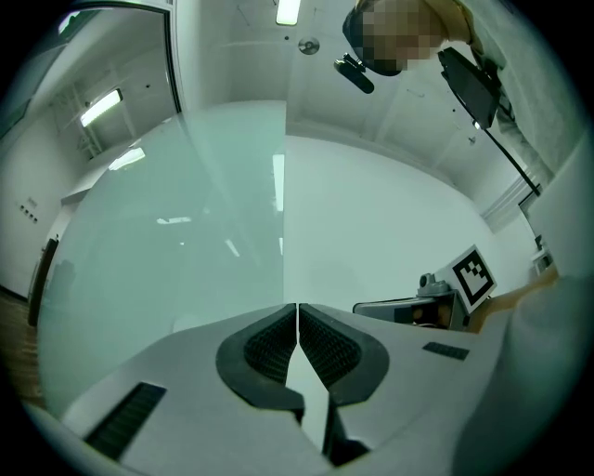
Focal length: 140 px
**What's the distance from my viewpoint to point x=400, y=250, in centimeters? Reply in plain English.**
From the viewpoint of this photo, point x=400, y=250 is 67 cm away.

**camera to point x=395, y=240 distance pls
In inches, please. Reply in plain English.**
Point x=395, y=240 sits 28 in from the camera.

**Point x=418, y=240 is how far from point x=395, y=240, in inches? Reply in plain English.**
The vector from point x=395, y=240 to point x=418, y=240 has a length of 9 in.

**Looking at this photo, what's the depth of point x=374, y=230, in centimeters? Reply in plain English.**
In this image, the depth of point x=374, y=230 is roughly 72 cm.

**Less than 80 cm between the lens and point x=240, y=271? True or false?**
true

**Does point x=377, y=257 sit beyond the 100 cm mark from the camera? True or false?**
false

